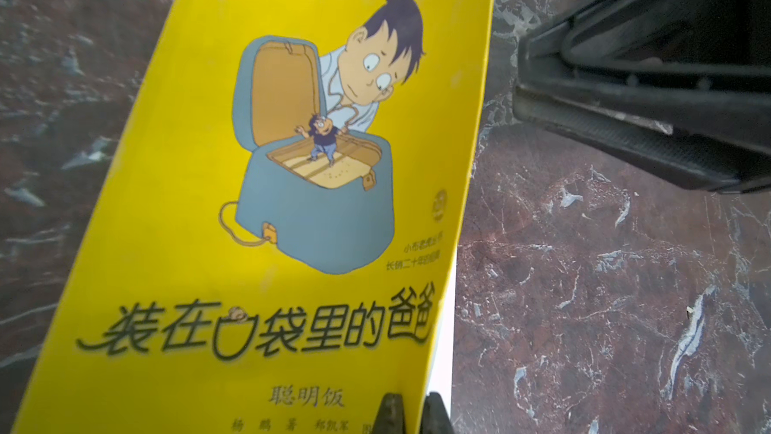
Input: Teleop check — nudging the hand 0.5 inches forward, would it still be short of the yellow cover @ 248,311? True or false?
Output: true
Input: With respect to the gripper, is the yellow cover located on the left or on the right?
Output: The lateral correction needed for the yellow cover is to the left.
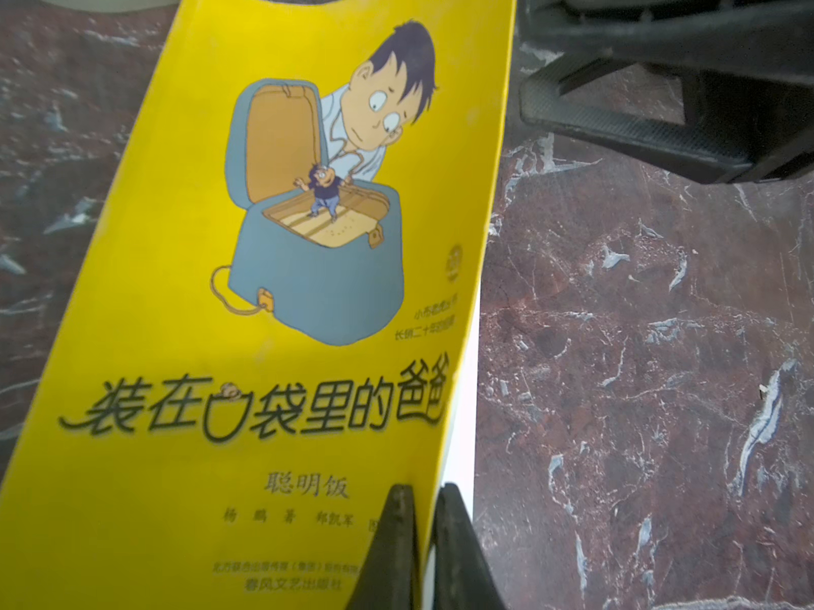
Input: Teleop check — nudging the hand 0.4 inches forward, would it still be short of the yellow cover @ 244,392? True or false?
Output: true
Input: With respect to the gripper, is the yellow cover located on the left or on the right?
Output: The lateral correction needed for the yellow cover is to the left.
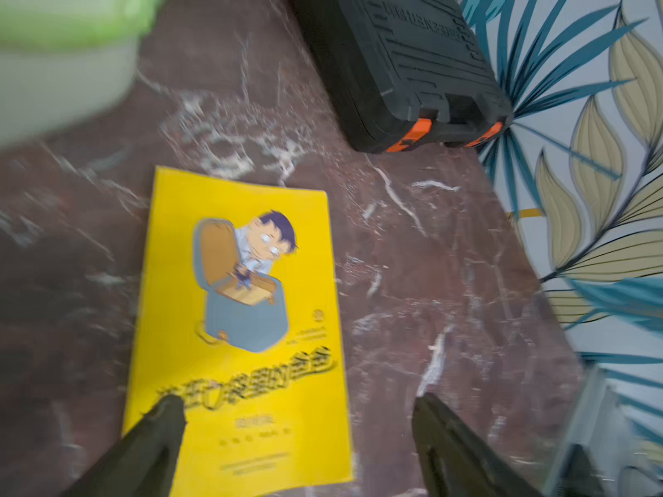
Input: Teleop check — nudging the hand 5.5 inches forward, would it still be short of the black tool case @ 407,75? True or false?
Output: true
Input: With respect to the gripper, is the yellow cover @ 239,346 located on the left or on the right?
Output: The lateral correction needed for the yellow cover is to the left.
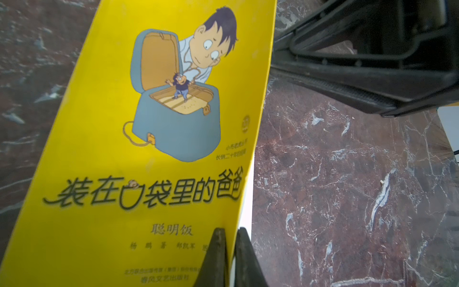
Input: Teleop check — nudging the hand 1.4 inches forward, would it still be short of the yellow cover @ 129,199? True or false?
Output: false
Input: With respect to the gripper, is the yellow cover @ 129,199 located on the left or on the right?
Output: The lateral correction needed for the yellow cover @ 129,199 is to the left.
